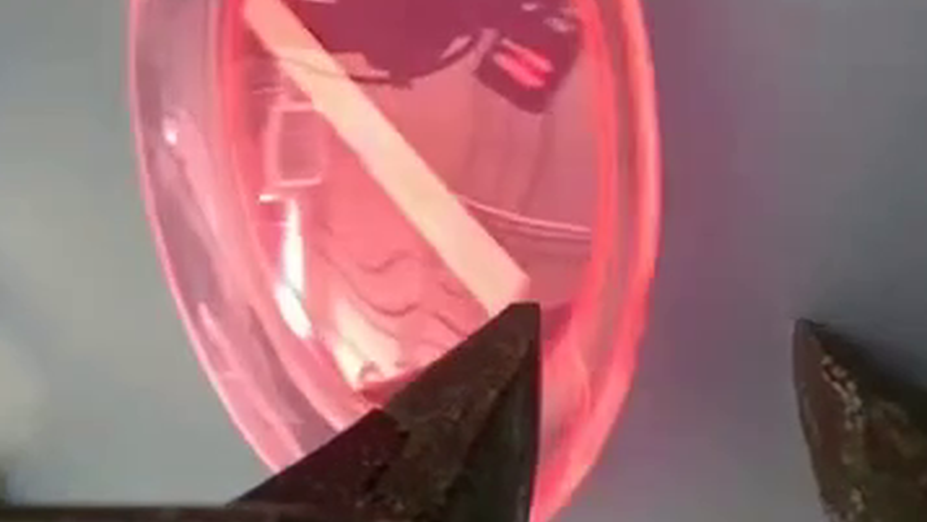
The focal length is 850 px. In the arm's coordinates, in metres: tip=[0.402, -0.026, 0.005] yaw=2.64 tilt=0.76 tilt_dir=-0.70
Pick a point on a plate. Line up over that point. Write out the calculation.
Plate: at (393, 107)
Spot straight below the gripper: (716, 306)
Error right in the picture ≈ -0.073 m
Error up in the picture ≈ 0.021 m
Picture right, in the arm's axes = (cos(yaw), sin(yaw)) = (cos(2.64), sin(2.64)) = (-0.877, 0.481)
Picture up, in the arm's axes = (-sin(yaw), cos(yaw)) = (-0.481, -0.877)
Move = error right × picture right + error up × picture up = -0.073 × (-0.877, 0.481) + 0.021 × (-0.481, -0.877) = (0.054, -0.054) m
Goal = tip + move = (0.402, -0.026) + (0.054, -0.054) = (0.456, -0.080) m
Distance to move = √(0.054² + (-0.054)²) = 0.076 m
Lined up already (within 0.02 m)? 0.076 ≥ 0.02, so no
